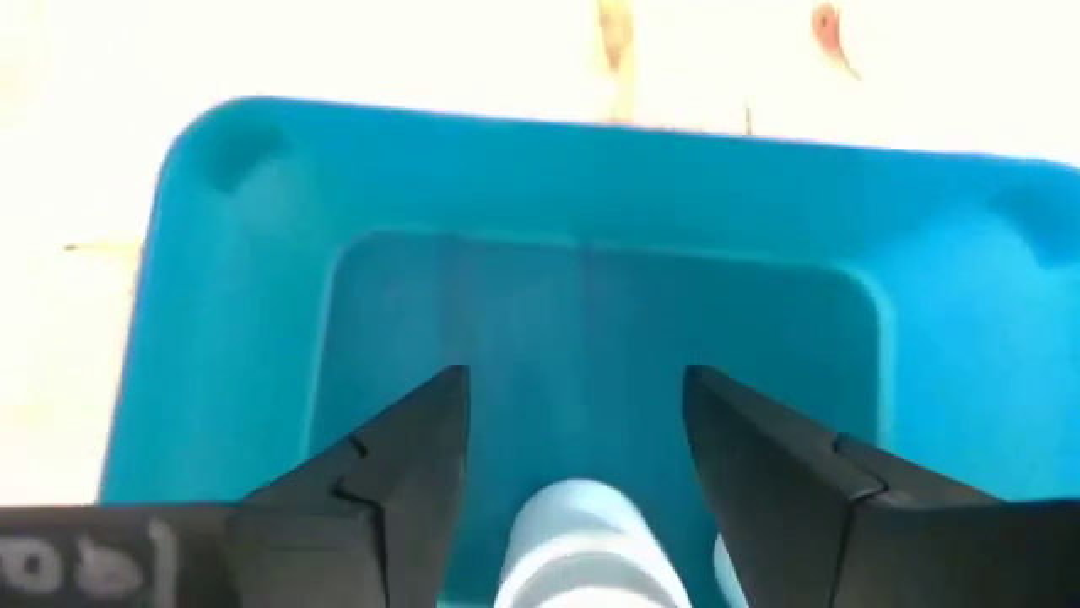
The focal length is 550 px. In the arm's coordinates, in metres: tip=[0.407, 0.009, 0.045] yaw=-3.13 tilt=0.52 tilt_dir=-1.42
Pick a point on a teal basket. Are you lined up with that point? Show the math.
Teal basket: pixel (383, 244)
Going straight down, the gripper lands at: (586, 391)
Gap right in the picture ≈ -0.062 m
Gap up in the picture ≈ 0.046 m
Picture right, in the arm's axes = (cos(yaw), sin(yaw)) = (cos(-3.13), sin(-3.13)) = (-1.000, -0.012)
Picture up, in the arm's axes = (-sin(yaw), cos(yaw)) = (0.012, -1.000)
Move = gap right × picture right + gap up × picture up = -0.062 × (-1.000, -0.012) + 0.046 × (0.012, -1.000) = (0.063, -0.045) m
New position = tip + move = (0.407, 0.009) + (0.063, -0.045) = (0.470, -0.036) m
Distance to move = √(0.063² + (-0.045)²) = 0.077 m
Lined up (within 0.02 m)? 0.077 ≥ 0.02, so no
